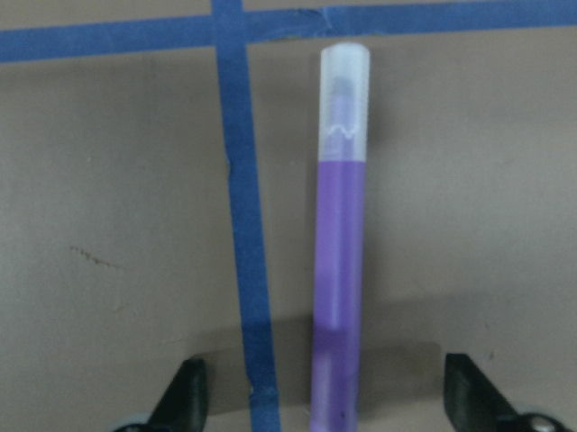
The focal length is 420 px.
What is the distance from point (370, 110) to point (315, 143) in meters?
0.022

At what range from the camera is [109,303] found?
0.140 metres

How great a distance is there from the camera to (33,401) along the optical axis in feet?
0.458

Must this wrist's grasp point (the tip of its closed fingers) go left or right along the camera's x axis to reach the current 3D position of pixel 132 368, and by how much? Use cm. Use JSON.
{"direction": "left", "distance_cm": 6.6}

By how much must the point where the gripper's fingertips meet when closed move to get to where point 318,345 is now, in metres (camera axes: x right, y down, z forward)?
(-0.003, -0.015, -0.020)

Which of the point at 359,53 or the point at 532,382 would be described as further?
the point at 532,382

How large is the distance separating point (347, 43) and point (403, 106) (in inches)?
1.14

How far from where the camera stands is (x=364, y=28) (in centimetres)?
14.2

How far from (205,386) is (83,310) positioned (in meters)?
0.048

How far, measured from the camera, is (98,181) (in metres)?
0.137

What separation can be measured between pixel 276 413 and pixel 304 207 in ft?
0.240

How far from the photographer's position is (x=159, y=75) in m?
0.137

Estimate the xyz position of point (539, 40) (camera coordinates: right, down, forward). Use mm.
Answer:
(88, -63, 147)

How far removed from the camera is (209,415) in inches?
5.71

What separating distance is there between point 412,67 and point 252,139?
6.0 centimetres

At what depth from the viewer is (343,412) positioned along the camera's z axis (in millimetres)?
138

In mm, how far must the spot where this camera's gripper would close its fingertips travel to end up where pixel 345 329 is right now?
30

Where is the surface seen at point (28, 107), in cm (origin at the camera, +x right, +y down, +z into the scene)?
(-8.5, -3.6, 13.4)

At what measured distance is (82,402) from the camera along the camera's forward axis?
0.463ft

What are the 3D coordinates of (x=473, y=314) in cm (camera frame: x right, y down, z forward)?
(6.6, 3.5, 15.1)

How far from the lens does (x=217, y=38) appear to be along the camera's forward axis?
0.453 ft

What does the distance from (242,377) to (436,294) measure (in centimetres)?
7.4
